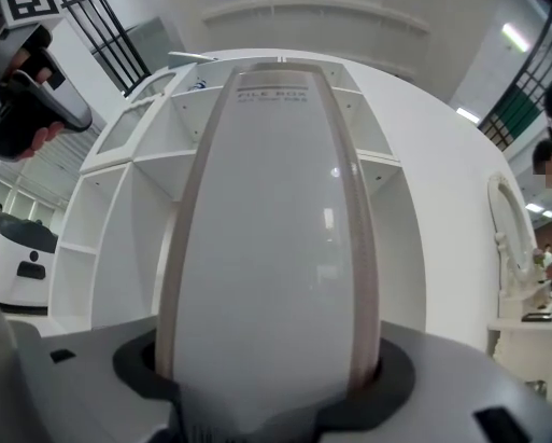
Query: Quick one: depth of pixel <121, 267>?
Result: Maybe 29.2 cm.
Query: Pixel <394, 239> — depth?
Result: Pixel <394, 239> sits about 35.6 cm away.
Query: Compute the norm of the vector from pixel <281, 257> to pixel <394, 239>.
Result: Around 40.8 cm.
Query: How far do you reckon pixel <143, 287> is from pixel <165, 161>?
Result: roughly 36.8 cm
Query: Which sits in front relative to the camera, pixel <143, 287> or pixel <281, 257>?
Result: I'd say pixel <281, 257>.
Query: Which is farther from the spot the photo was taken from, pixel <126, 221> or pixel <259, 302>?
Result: Pixel <126, 221>.
